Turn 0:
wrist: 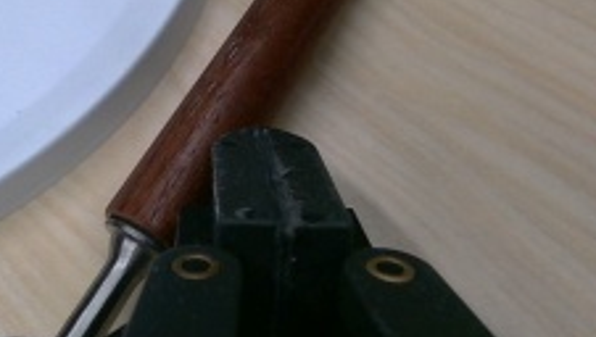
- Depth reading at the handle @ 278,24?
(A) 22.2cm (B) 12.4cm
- B
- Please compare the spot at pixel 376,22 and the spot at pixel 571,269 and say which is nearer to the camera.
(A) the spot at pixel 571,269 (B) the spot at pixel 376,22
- A
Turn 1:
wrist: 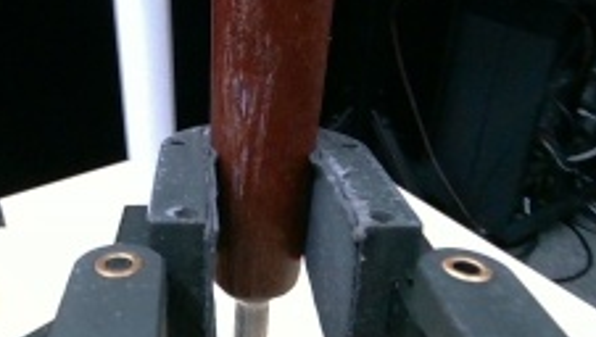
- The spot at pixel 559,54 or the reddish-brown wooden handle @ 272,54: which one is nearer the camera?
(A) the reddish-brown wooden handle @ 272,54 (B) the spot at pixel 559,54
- A
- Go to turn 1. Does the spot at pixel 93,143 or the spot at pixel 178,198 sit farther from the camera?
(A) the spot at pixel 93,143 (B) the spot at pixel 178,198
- A
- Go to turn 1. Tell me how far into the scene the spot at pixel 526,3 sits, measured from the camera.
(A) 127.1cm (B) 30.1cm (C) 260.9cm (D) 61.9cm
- A
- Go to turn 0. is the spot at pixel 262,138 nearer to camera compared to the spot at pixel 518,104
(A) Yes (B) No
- A
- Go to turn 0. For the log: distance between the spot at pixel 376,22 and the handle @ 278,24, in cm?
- 2.8cm
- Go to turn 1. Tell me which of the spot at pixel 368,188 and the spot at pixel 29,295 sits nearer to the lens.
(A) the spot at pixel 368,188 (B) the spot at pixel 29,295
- A
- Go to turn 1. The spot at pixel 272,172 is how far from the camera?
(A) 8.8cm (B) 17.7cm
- A
